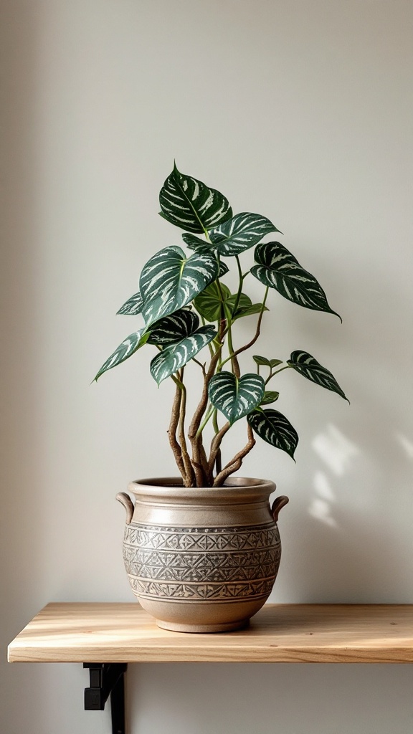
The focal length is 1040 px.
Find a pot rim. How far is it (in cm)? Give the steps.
Location: (204, 492)
Edge pixels: (127, 488), (274, 489)
Span in the image = √((274 - 127)² + (489 - 488)²) = 147 px
Actual span ≈ 20.8 cm
Distance from the camera = focal length · actual span / span in the image = 1040 · 20.8 / 147 = 147.2 cm
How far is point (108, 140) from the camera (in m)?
1.714
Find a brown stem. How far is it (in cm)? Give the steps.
Location: (194, 427)
Edge pixels: (197, 486), (220, 346)
Span in the image = √((220 - 197)² + (486 - 346)²) = 142 px
Actual span ≈ 20.4 cm
Distance from the camera = focal length · actual span / span in the image = 1040 · 20.4 / 142 = 149.4 cm
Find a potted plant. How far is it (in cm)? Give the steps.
Location: (194, 327)
Edge pixels: (201, 631), (219, 194)
Span in the image = √((219 - 201)² + (631 - 194)²) = 437 px
Actual span ≈ 61.4 cm
Distance from the camera = focal length · actual span / span in the image = 1040 · 61.4 / 437 = 146.1 cm
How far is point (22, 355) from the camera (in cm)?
169.5
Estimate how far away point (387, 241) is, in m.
1.711
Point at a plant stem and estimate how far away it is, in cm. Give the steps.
Location: (182, 434)
Edge pixels: (182, 367), (188, 486)
Span in the image = √((188 - 182)² + (486 - 367)²) = 119 px
Actual span ≈ 17.3 cm
Distance from the camera = focal length · actual span / span in the image = 1040 · 17.3 / 119 = 151.2 cm
